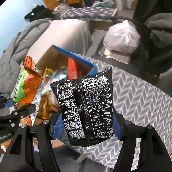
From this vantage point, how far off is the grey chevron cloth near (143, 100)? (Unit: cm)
25.9
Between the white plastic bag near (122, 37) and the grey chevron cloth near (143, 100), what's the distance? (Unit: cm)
42.2
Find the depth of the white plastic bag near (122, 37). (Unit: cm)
43.7
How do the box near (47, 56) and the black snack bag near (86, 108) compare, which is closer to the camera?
black snack bag
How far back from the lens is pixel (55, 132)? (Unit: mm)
72
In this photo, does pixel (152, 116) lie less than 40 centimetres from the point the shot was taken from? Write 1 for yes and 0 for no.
1
